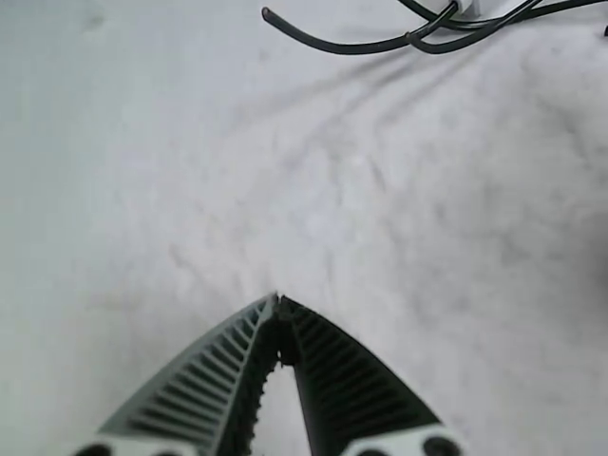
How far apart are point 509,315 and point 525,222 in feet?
0.134

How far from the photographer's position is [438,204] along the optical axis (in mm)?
195

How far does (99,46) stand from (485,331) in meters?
0.302

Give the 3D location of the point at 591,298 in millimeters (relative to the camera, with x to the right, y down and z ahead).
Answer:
(111, 27, 166)

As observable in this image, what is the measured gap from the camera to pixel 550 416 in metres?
0.155

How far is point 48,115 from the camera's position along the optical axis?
11.26 inches

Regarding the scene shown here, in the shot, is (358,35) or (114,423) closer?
(114,423)

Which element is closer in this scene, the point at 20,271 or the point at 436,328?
the point at 436,328

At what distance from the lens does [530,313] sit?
0.556 ft

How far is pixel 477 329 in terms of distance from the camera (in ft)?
0.565

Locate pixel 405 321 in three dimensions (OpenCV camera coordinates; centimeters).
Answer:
(4.2, 3.9, 18.0)

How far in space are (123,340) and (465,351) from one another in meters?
0.157

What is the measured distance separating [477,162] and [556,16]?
9.2 cm

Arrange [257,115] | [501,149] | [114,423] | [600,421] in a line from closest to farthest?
[114,423] → [600,421] → [501,149] → [257,115]

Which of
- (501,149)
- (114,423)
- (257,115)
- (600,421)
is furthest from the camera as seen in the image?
(257,115)

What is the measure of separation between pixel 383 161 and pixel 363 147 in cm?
1.4

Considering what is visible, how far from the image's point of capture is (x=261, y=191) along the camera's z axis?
0.222m

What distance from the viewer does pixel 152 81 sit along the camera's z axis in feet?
0.896

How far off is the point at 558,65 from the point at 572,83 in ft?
0.040

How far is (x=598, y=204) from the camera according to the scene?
0.178 m

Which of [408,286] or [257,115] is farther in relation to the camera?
[257,115]

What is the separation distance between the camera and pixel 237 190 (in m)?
0.226

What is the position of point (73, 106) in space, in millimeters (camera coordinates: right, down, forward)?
(-151, -80, 283)
